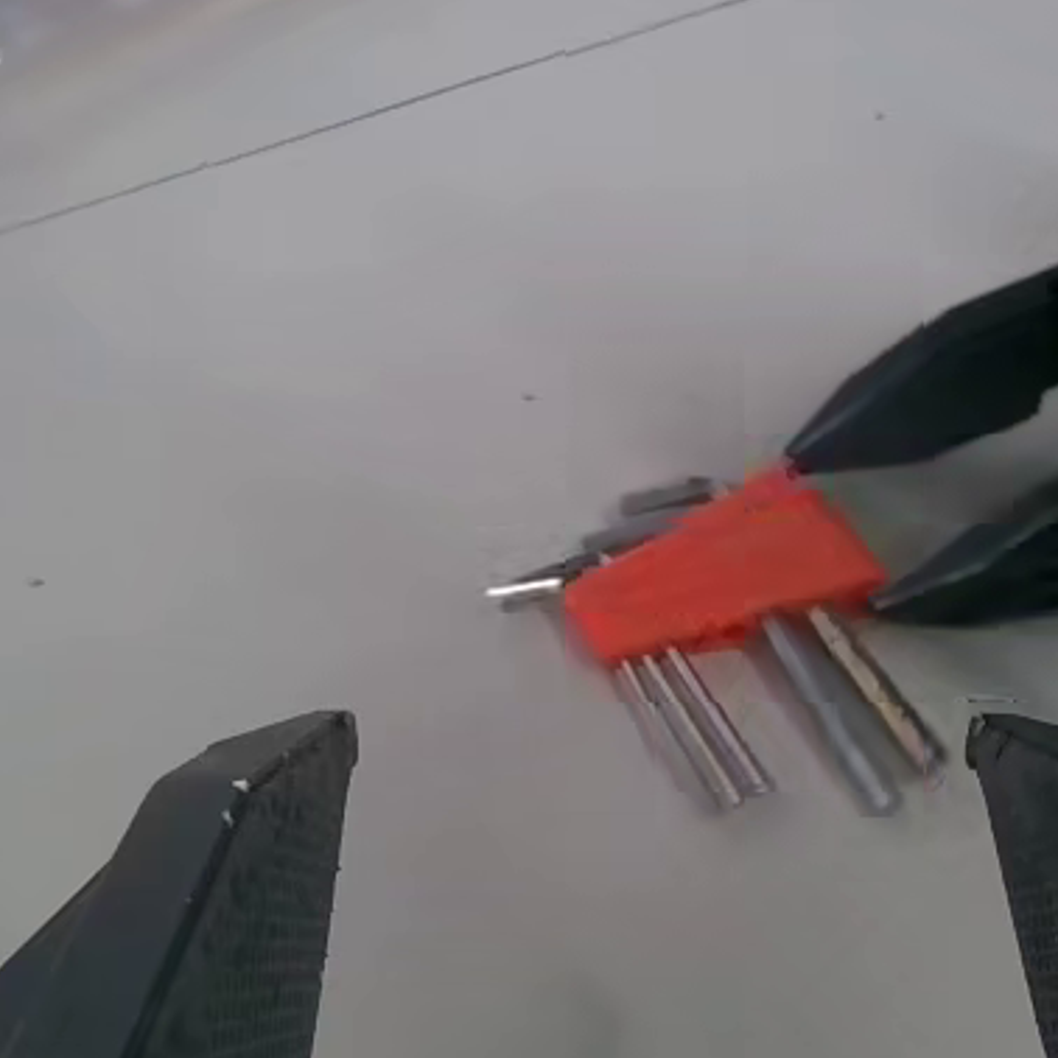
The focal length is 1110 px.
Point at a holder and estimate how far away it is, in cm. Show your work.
Position in the image: (726, 575)
Edge pixels: (563, 611), (851, 529)
Apparent size = sqrt((851 - 563)^2 + (611 - 529)^2) = 299 px
Actual size ≈ 5.0 cm
Distance from the camera = focal length * actual size / apparent size = 1110 * 5.0 / 299 = 18.6 cm
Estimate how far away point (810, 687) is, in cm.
17.5
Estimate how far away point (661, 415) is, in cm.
21.5
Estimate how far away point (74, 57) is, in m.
0.30
